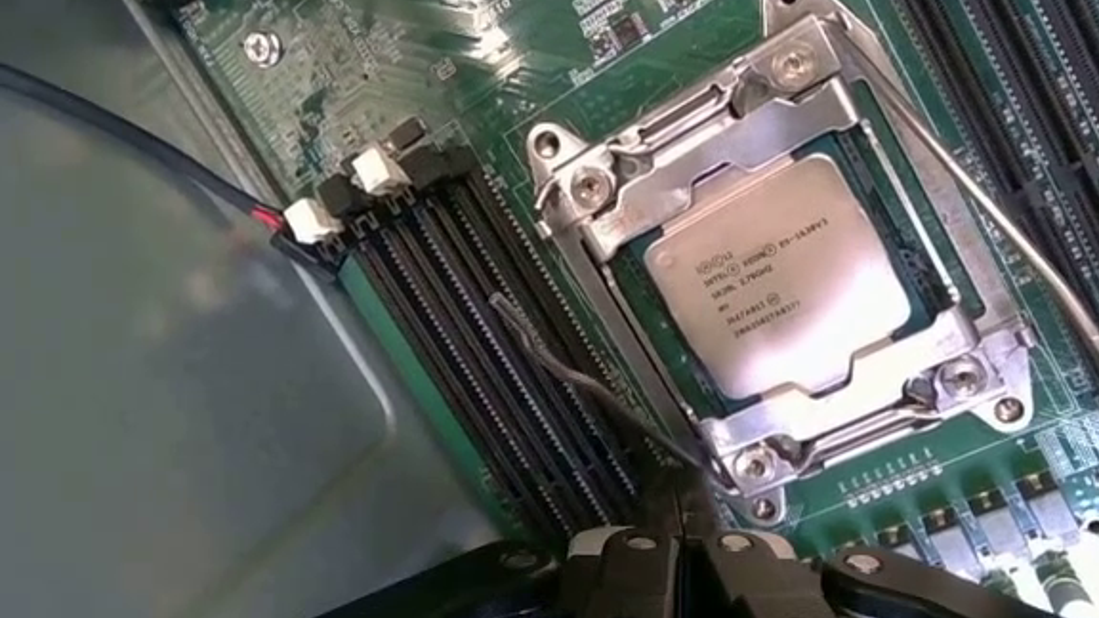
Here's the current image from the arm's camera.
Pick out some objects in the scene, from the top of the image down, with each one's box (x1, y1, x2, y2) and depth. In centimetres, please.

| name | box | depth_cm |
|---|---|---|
| silver screw | [242, 31, 282, 69] | 17.0 |
| silver screw | [771, 44, 817, 90] | 14.1 |
| white plastic connector | [353, 145, 408, 195] | 15.2 |
| silver screw | [572, 168, 612, 210] | 15.7 |
| white plastic connector | [284, 198, 343, 244] | 15.8 |
| black RAM slot | [359, 244, 561, 536] | 17.4 |
| silver screw | [937, 357, 988, 401] | 15.0 |
| silver screw | [994, 397, 1025, 423] | 15.5 |
| silver screw | [845, 553, 883, 574] | 10.7 |

